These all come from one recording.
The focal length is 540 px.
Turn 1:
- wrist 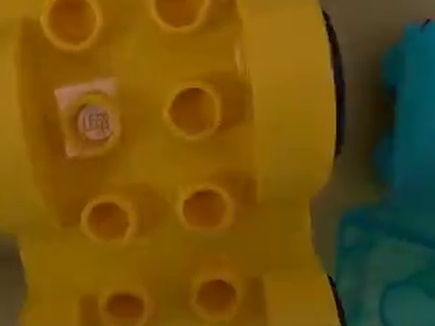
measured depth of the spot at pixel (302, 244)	3.7 in
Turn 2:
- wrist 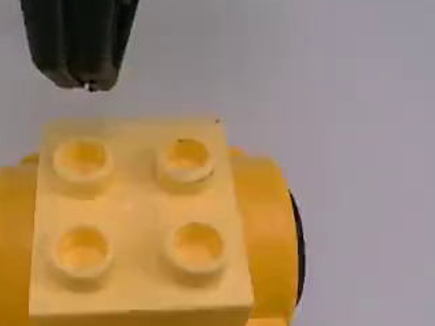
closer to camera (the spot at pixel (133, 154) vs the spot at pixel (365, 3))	the spot at pixel (133, 154)
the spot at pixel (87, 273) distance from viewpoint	2.9 in
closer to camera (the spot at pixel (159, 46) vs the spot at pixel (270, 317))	the spot at pixel (270, 317)
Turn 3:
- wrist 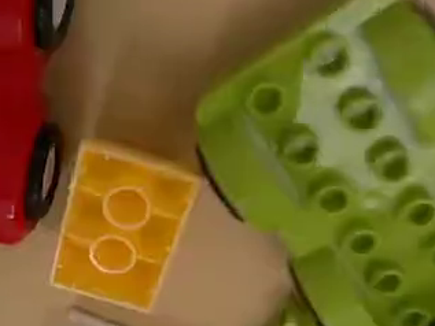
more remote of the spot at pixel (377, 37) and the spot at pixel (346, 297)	the spot at pixel (346, 297)
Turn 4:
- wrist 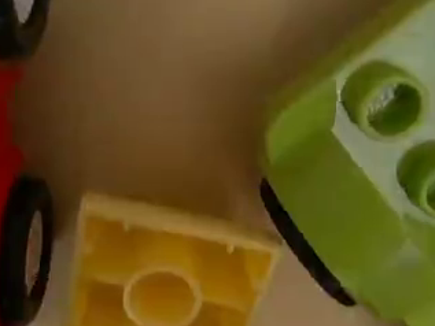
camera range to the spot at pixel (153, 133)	4.0 in
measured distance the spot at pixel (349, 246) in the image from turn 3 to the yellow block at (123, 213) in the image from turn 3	2.4 in
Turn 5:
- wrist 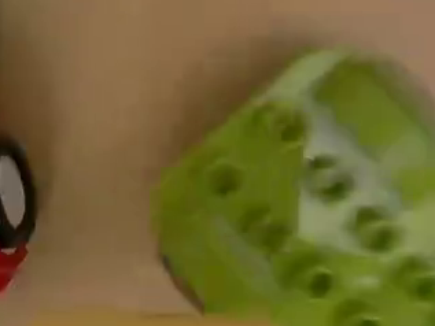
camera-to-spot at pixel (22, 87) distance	5.0 in
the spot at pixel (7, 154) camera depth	4.6 in
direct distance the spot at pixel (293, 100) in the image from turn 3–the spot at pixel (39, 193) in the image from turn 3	2.7 in
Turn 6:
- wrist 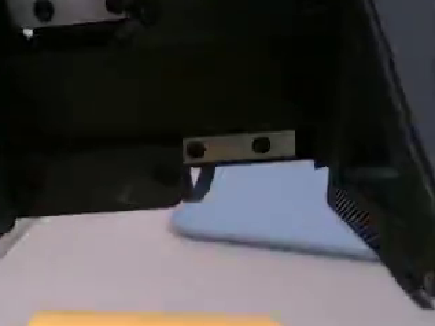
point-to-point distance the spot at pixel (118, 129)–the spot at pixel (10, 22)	1.6 in
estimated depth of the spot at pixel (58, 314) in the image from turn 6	2.5 in
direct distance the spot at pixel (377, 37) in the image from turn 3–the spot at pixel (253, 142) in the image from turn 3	1.4 in
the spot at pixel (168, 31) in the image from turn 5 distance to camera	4.9 in
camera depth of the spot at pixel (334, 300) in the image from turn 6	20.0 in
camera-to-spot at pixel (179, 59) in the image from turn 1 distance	3.2 in
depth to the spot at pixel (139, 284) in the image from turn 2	3.0 in
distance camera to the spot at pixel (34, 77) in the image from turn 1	3.1 in
